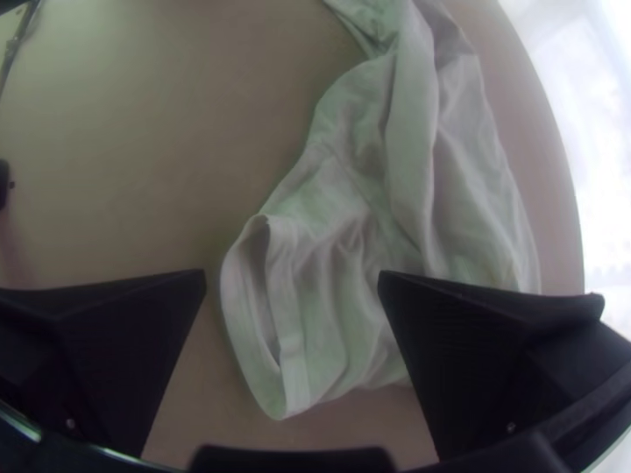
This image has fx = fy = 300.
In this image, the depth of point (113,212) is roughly 181 mm.
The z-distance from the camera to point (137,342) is 65 mm.
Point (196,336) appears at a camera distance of 192 mm.
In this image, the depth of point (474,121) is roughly 244 mm.
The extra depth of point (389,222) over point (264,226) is 45 mm.
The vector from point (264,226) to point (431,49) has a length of 215 mm.
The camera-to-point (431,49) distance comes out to 220 mm.
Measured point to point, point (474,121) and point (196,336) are 300 mm apart.
